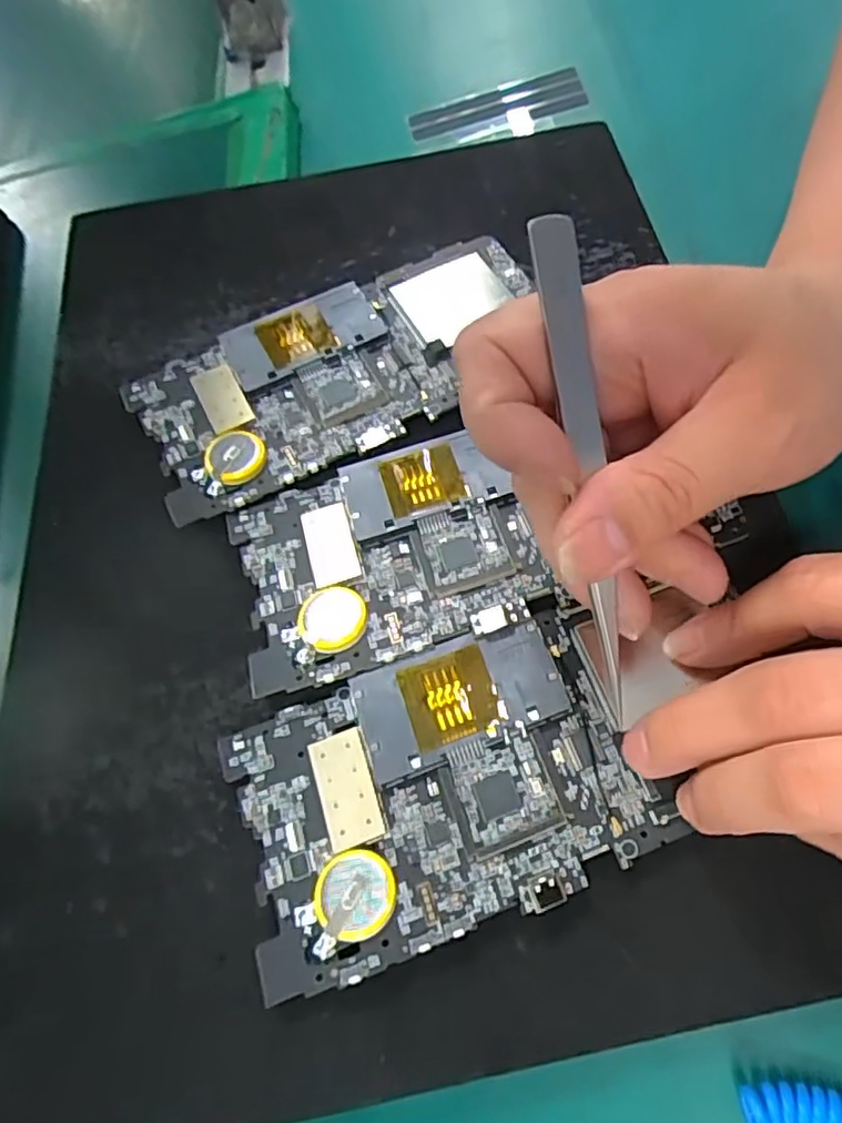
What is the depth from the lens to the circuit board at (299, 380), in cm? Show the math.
Edges: (161, 451), (531, 289)
Physical size across the view: about 15.1 cm
Apparent size = sqrt((531 - 161)^2 + (451 - 289)^2) = 404 px
Focal length: about 680 px
Distance from the camera = focal length * physical size / apparent size = 680 * 15.1 / 404 = 25.4 cm
